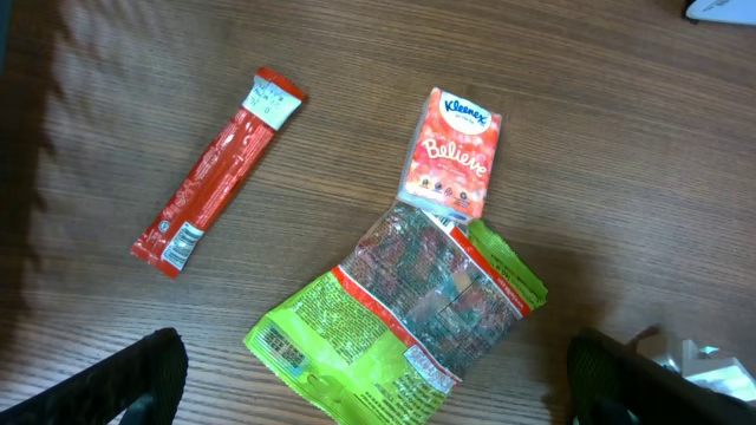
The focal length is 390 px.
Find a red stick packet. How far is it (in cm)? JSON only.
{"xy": [163, 246], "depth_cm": 25.1}
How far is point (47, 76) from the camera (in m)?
0.238
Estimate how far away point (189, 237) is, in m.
0.252
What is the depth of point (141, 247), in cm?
25.2
